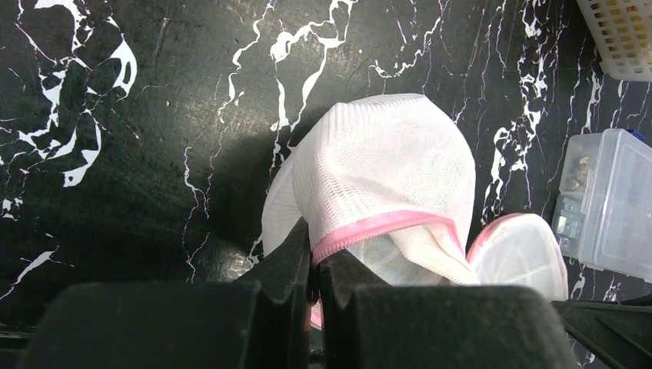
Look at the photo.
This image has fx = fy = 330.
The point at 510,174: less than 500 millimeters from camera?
yes

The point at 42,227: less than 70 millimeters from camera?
no

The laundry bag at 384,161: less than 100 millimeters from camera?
no

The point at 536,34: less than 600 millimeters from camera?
yes

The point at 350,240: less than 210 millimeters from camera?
yes

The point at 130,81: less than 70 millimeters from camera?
no

